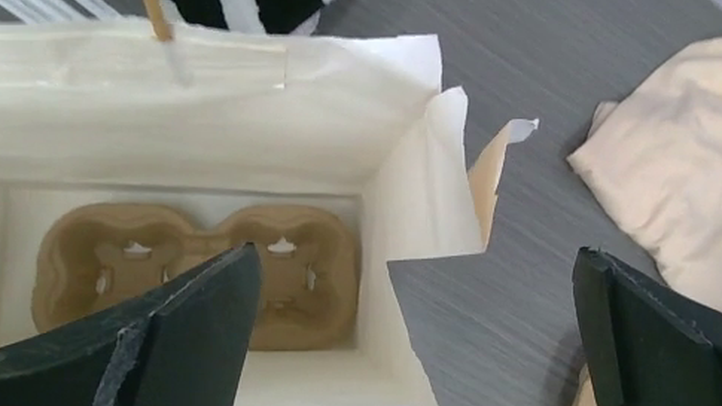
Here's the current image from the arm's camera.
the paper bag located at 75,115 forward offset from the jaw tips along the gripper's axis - 103 mm
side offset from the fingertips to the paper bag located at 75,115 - left by 152 mm
